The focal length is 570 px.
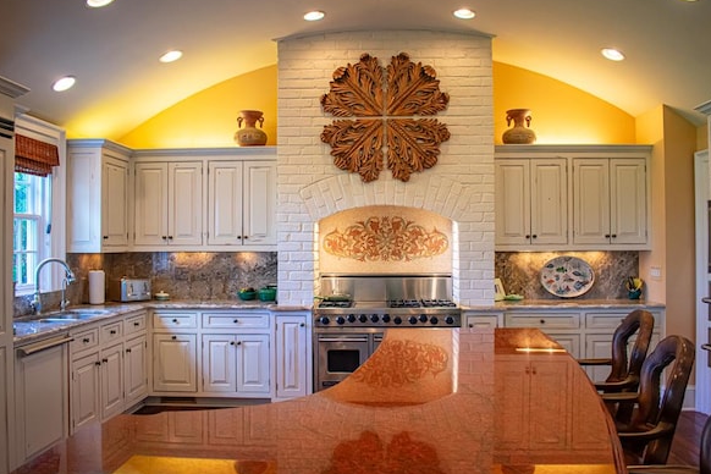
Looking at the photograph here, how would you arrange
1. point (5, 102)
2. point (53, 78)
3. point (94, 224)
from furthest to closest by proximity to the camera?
point (94, 224) > point (53, 78) > point (5, 102)

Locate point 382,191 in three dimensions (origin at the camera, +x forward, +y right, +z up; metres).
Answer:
(5.22, 0.25, 0.42)

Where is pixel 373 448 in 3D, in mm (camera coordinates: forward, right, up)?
(1484, 46, -554)

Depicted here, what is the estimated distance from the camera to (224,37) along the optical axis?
488cm

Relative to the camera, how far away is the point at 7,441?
3.29 meters

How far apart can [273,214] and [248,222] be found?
257 millimetres

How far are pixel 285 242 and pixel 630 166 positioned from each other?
3364 mm

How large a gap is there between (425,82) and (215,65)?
2.00 metres

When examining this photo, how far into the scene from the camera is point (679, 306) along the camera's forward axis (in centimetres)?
514

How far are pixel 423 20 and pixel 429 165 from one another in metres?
1.26

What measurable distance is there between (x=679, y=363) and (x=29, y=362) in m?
3.62

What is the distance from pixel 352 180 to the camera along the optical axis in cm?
523

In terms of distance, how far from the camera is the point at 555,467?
1.39 metres

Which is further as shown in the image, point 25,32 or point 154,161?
point 154,161

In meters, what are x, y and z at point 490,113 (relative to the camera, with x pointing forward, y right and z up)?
(5.22, 1.24, 1.14)

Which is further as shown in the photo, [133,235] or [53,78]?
[133,235]

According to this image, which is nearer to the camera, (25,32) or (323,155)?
(25,32)

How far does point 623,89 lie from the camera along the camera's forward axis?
17.4 ft

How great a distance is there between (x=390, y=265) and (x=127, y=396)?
2.68 m

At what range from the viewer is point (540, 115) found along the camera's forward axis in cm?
582

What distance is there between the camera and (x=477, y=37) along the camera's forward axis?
17.1 feet

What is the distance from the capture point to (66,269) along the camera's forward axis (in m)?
4.83

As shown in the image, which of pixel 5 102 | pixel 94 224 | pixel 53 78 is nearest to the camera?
pixel 5 102
